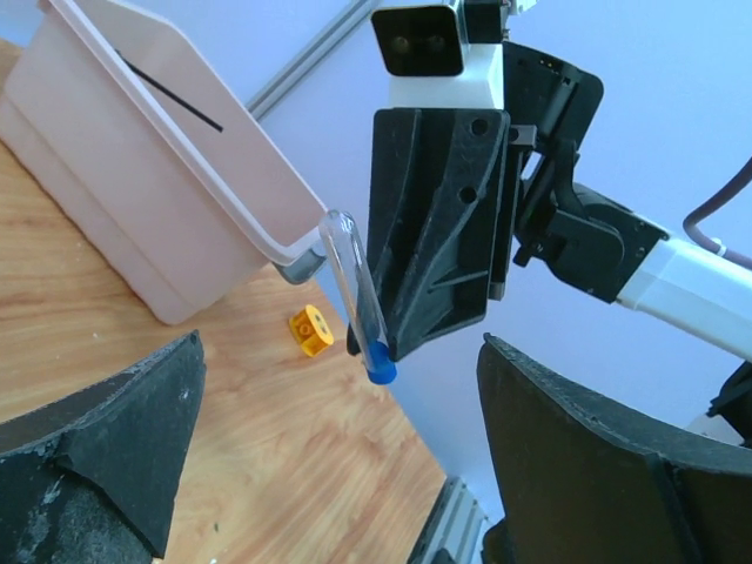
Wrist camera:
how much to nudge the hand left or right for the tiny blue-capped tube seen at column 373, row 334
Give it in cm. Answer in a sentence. To be in line with the tiny blue-capped tube seen at column 373, row 334, the fingertips should slide 1 cm to the right.
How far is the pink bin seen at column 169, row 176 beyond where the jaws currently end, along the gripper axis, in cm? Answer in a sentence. Looking down the gripper's axis, the fingertips are behind the pink bin seen at column 169, row 176 by 24 cm.
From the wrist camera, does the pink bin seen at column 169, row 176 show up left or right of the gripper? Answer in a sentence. To reach the pink bin seen at column 169, row 176, the hand has to go left.
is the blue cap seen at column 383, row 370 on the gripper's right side yes
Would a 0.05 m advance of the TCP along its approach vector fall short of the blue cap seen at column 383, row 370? no
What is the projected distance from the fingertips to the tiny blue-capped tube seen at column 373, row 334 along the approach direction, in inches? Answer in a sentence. Projected onto the approach axis, the distance from the fingertips to the tiny blue-capped tube seen at column 373, row 334 comes to 1 in.
